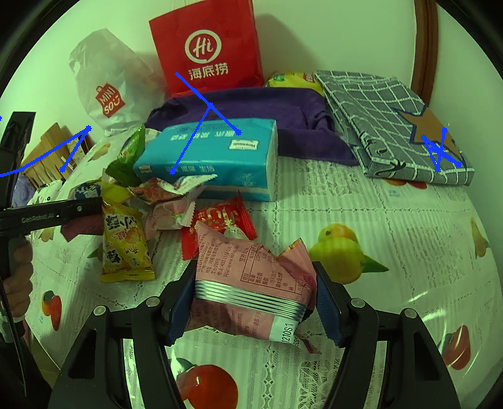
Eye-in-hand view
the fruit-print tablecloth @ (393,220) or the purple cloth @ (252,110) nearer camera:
the fruit-print tablecloth
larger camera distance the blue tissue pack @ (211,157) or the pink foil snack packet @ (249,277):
the blue tissue pack
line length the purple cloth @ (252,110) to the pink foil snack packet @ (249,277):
345 mm
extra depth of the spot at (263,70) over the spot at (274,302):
328 mm
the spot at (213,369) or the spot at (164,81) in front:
the spot at (213,369)
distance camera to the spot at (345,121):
247 mm
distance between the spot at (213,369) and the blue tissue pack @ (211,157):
179 mm
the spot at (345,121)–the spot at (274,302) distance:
276 mm
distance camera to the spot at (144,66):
326 mm
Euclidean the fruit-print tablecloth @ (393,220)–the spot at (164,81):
576 mm
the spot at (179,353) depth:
117 mm
